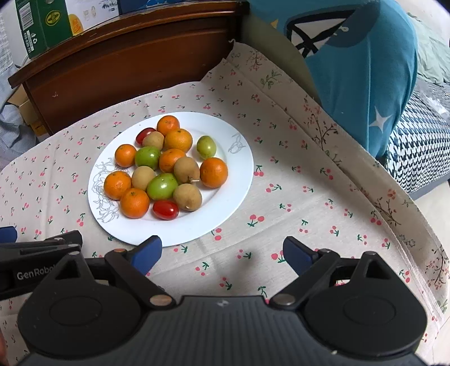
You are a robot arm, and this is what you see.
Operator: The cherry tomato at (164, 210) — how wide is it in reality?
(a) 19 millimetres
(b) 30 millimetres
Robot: (a) 19 millimetres
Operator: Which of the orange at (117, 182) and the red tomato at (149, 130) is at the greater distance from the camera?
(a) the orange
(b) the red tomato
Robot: (b) the red tomato
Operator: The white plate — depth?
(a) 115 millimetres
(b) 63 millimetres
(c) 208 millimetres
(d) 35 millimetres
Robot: (c) 208 millimetres
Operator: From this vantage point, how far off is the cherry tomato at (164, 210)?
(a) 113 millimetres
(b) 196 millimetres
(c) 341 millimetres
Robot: (b) 196 millimetres
